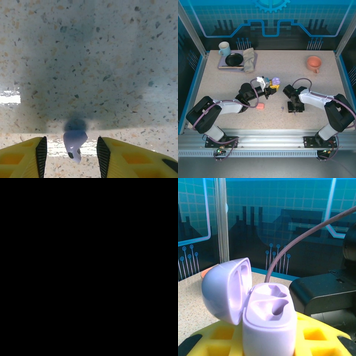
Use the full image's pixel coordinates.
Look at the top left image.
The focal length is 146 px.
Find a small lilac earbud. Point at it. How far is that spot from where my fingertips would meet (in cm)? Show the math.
Where the fingertips would meet: pixel (72, 144), depth ≈ 9.3 cm
Small lilac earbud: pixel (75, 142), depth ≈ 9.3 cm
Ahead = object depth - fingertip depth = 9.3 - 9.3 = 0.0 cm
Right of the fingertips ≈ 0.2 cm
Down from the fingertips ≈ -0.1 cm
Total distance = √(ahead² + right² + down²) = √(0.0² + 0.2² + (-0.1)²) = 0.2 cm
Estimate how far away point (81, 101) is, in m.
0.09
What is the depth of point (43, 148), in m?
0.09
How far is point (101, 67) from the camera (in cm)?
8.4
